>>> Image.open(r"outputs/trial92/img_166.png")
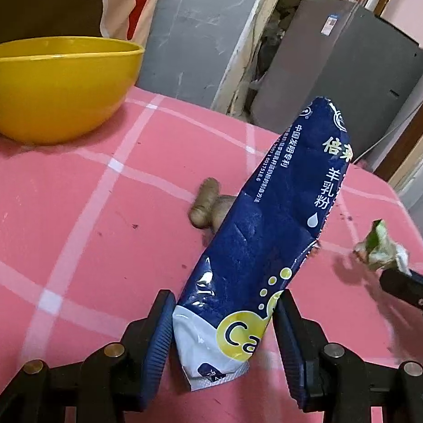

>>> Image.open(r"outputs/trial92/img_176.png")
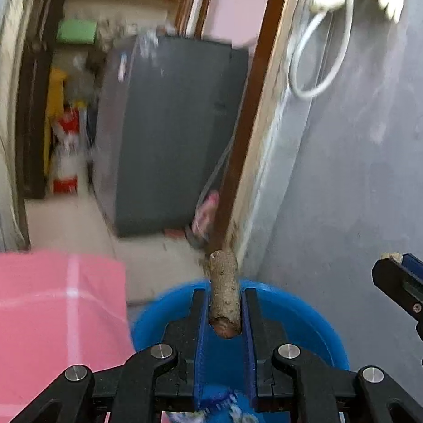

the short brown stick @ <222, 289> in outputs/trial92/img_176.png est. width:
1.2 cm
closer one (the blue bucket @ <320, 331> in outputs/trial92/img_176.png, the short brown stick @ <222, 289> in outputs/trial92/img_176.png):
the short brown stick
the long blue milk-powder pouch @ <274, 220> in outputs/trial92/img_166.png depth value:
12.3 cm
